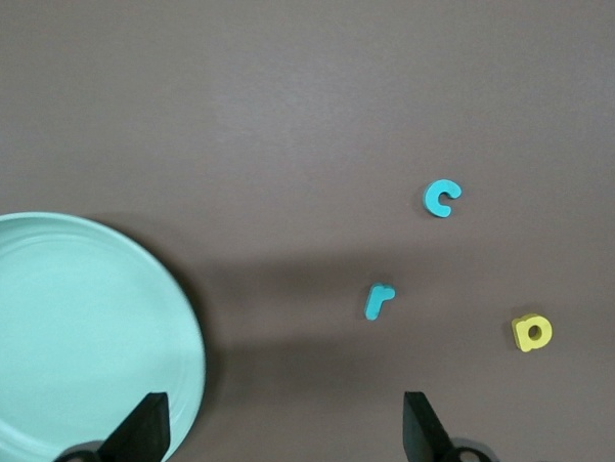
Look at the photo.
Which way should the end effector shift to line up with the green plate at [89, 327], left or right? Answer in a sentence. To grasp the green plate at [89, 327], the jaws have to slide left.
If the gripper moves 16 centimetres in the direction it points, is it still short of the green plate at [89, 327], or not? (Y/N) N.
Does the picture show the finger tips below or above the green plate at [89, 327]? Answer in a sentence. In the picture, the finger tips are below the green plate at [89, 327].
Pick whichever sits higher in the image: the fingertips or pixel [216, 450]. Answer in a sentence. The fingertips are higher in the image.
